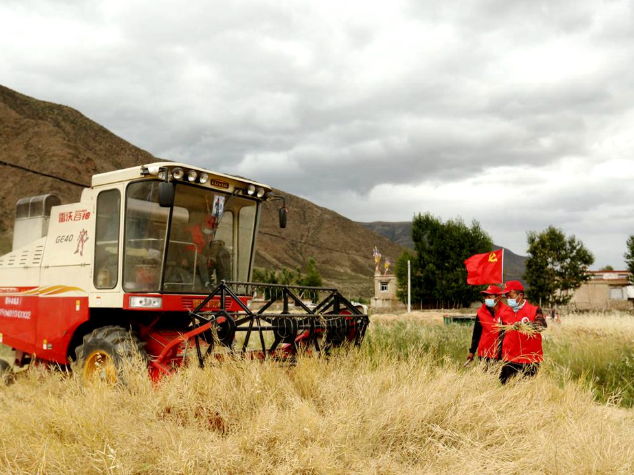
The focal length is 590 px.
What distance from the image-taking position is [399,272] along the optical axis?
62983mm

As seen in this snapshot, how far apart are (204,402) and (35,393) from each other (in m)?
2.78

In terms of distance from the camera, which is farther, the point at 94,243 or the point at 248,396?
the point at 94,243

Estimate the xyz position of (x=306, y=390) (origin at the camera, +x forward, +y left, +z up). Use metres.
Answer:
(5.56, 0.10, -1.45)

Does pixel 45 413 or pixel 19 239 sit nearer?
pixel 45 413

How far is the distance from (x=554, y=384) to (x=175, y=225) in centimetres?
506

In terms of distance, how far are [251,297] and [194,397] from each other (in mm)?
3884

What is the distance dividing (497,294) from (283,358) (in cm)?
275

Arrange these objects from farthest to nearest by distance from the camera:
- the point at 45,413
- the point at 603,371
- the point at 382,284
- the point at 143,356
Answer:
the point at 382,284 > the point at 603,371 > the point at 143,356 > the point at 45,413

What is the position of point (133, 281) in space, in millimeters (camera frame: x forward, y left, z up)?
(7602, 2387, -570)

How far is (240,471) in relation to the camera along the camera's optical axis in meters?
4.07

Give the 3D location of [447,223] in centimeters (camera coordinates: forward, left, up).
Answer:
(5597, -1243, 132)

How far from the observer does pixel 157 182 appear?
7.66 meters

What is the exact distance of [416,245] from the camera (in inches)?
2192

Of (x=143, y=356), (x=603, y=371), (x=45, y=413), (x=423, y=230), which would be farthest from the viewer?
(x=423, y=230)

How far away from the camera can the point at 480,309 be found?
749 centimetres

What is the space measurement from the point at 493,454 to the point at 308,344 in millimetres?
2954

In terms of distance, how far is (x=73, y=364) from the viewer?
7.30 metres

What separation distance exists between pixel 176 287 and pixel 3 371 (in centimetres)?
413

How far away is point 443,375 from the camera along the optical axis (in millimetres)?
5879

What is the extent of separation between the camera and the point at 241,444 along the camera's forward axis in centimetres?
433

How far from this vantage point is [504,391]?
5833 millimetres

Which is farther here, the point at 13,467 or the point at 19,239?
the point at 19,239
